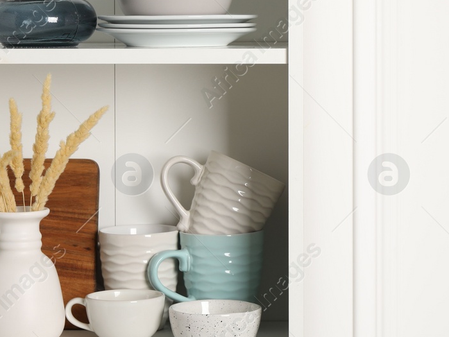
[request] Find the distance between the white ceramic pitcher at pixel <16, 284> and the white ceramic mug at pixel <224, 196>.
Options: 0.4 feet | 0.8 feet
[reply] 0.8 feet
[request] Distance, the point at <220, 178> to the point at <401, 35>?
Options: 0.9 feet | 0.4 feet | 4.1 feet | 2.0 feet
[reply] 0.9 feet
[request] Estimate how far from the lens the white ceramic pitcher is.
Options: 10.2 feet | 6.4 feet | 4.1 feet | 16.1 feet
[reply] 4.1 feet
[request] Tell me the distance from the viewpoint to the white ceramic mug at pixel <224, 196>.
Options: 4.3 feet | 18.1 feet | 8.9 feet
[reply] 4.3 feet
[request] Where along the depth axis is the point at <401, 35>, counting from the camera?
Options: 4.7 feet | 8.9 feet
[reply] 4.7 feet
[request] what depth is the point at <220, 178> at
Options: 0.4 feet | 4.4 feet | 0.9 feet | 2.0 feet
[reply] 4.4 feet
